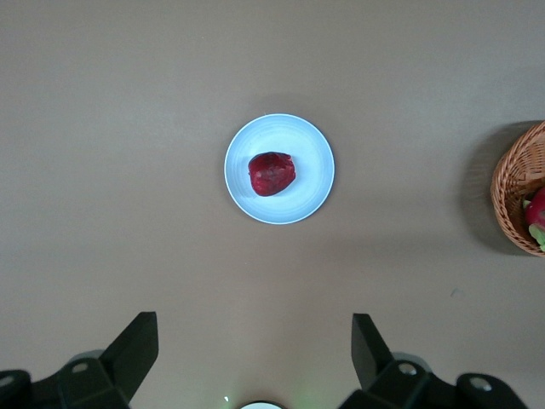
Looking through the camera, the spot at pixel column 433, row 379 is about 106 millimetres away.
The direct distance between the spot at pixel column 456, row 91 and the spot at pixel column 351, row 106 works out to 189 millimetres.
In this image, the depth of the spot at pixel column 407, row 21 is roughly 571 millimetres.
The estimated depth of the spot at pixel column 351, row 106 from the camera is 597 millimetres.
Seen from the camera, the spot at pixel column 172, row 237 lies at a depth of 648 millimetres.
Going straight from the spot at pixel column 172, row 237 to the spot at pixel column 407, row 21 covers 583 millimetres.
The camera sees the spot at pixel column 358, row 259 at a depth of 640 millimetres.
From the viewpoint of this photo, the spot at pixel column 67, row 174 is 636 millimetres away.
